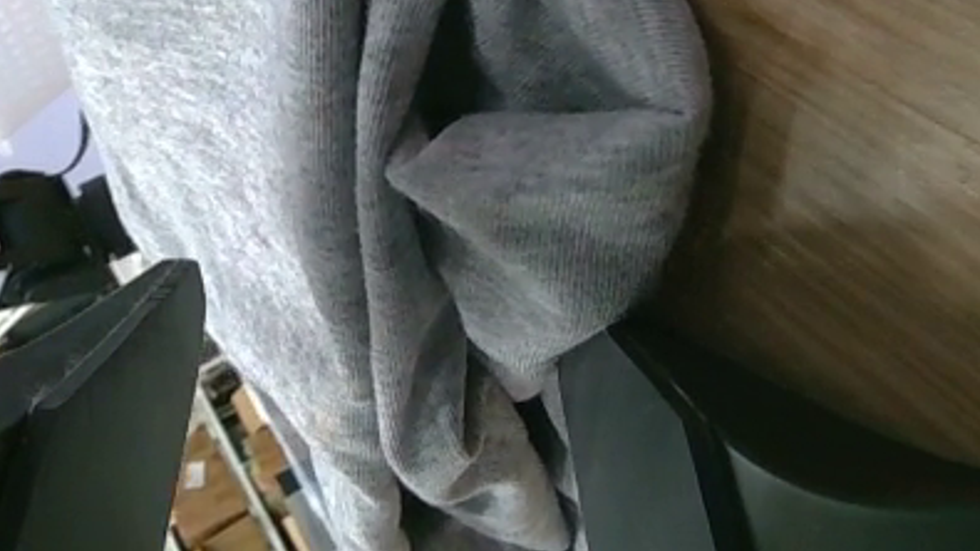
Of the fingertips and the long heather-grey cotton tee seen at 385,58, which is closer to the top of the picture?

the long heather-grey cotton tee seen at 385,58

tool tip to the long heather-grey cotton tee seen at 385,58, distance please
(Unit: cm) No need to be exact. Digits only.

5

